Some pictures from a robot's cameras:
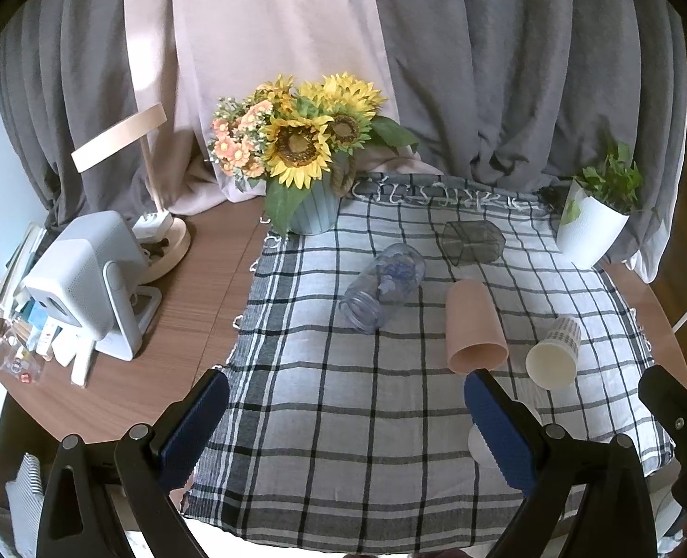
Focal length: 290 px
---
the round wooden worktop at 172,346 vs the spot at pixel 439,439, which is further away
round wooden worktop at 172,346
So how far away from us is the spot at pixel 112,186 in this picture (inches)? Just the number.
21.4
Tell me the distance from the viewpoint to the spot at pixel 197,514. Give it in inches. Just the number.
7.7
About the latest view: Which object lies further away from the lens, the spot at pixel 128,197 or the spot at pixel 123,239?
spot at pixel 128,197
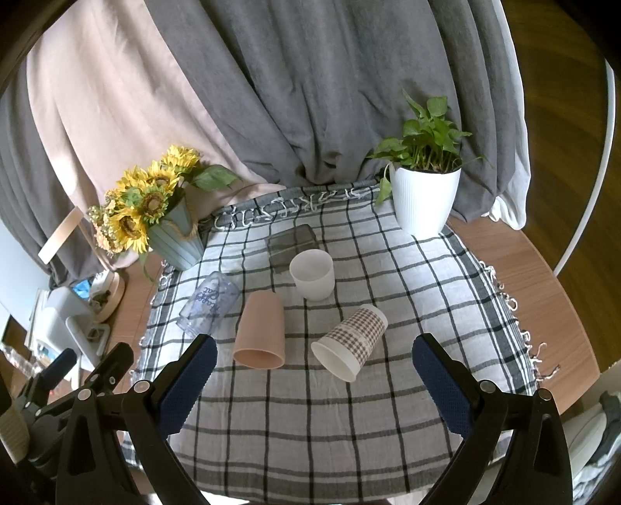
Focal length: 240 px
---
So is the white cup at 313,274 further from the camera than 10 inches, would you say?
Yes.
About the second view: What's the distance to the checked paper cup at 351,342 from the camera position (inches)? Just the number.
10.8
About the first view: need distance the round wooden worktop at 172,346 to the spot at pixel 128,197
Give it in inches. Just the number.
20.0
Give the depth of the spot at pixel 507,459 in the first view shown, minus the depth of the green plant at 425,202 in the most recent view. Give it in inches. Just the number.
-12.5
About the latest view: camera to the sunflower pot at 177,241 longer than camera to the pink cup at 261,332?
Yes.
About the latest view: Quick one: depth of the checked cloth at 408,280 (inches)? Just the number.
15.4
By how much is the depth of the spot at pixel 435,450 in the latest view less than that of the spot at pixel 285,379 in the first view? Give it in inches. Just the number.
4.6
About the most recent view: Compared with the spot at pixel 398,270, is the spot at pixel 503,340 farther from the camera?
No.
